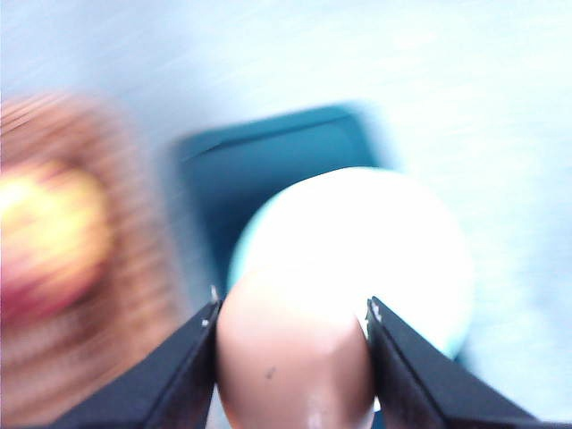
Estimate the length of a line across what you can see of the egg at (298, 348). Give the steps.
Physical size ≈ 4.0 cm
Endpoints: (216, 348), (367, 348)
Size in the image = 367 - 216 = 151 px
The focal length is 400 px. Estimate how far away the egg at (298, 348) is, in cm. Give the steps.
Distance from the camera = focal length · physical size / size in the image = 400 · 4.0 / 151 = 10.6 cm
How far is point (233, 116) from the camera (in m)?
0.318
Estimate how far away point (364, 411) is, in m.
0.101
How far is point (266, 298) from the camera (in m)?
0.107
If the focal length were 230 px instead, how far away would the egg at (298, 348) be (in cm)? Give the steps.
Distance from the camera = focal length · physical size / size in the image = 230 · 4.0 / 151 = 6.1 cm
